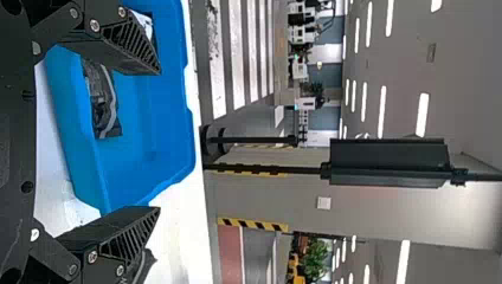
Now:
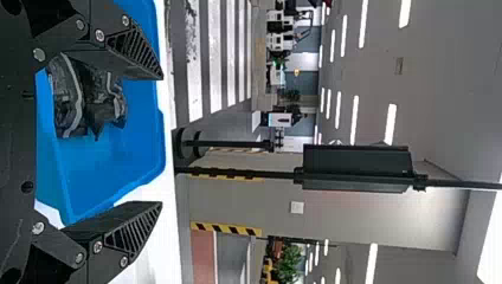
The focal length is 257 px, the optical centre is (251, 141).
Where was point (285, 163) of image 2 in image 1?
[311, 159]
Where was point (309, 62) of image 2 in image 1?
[332, 53]
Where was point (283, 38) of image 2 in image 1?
[305, 30]
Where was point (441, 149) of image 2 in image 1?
[481, 141]
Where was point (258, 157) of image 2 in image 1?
[283, 153]
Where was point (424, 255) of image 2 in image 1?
[463, 253]
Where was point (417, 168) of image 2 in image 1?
[454, 162]
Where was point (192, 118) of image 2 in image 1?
[216, 115]
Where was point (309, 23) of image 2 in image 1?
[332, 13]
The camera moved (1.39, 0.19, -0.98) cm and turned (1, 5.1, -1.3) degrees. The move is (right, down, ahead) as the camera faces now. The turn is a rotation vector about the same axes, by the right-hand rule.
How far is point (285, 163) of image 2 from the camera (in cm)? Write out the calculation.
Match in image 1: (311, 159)
Lens distortion: small
With the camera's turn undone = (311, 159) rotated by (-1, -5.1, 1.3) degrees = (287, 164)
Shift in x = 287 − 285 = 2 px, too small to triangulate
Estimated depth ≈ 288.1 cm
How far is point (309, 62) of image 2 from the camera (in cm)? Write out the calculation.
Match in image 1: (332, 53)
Lens distortion: small
With the camera's turn undone = (332, 53) rotated by (-1, -5.1, 1.3) degrees = (309, 62)
Shift in x = 309 − 309 = 0 px, too small to triangulate
Estimated depth ≈ 1143.5 cm
